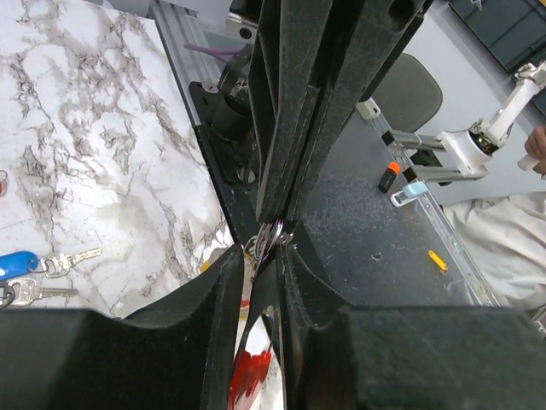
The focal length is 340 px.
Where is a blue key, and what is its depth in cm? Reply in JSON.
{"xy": [18, 264], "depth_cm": 29.5}
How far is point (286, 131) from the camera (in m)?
0.112
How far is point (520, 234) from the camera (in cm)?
92.1
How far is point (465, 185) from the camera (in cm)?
200.6
